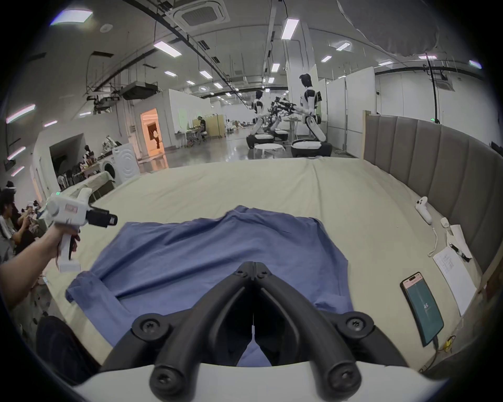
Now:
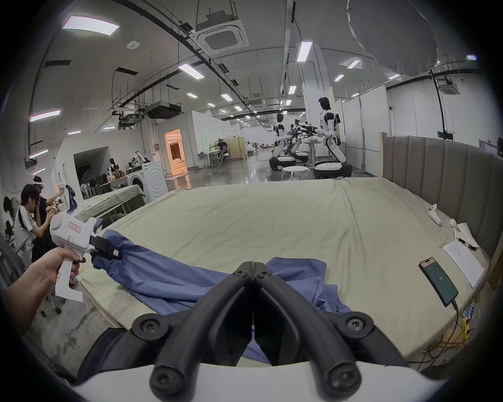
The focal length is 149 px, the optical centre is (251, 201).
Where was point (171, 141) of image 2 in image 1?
[148, 121]
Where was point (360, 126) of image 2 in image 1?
[344, 106]
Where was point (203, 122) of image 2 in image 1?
[180, 100]
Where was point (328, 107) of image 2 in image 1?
[309, 85]
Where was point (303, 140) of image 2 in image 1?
[283, 117]
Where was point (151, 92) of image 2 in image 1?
[127, 73]
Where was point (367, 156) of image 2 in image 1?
[349, 136]
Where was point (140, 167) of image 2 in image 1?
[110, 152]
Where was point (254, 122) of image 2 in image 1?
[235, 100]
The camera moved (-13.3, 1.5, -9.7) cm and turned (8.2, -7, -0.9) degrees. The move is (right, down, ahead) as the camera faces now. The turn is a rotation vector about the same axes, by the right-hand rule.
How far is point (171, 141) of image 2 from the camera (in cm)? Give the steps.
Same point in image 1: (148, 121)
Lens distortion: too large to triangulate
Depth by eye ≈ 694.8 cm
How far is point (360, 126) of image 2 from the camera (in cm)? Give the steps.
Same point in image 1: (344, 106)
Lens distortion: too large to triangulate
Depth by eye ≈ 252.3 cm
